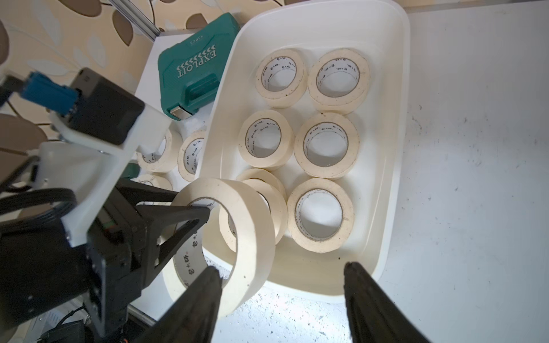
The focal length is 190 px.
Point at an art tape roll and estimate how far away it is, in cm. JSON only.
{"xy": [340, 61], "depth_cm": 37.9}
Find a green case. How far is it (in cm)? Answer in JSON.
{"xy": [191, 63], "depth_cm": 48.9}
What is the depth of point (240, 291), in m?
0.153
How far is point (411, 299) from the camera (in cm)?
29.4
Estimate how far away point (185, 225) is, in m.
0.202
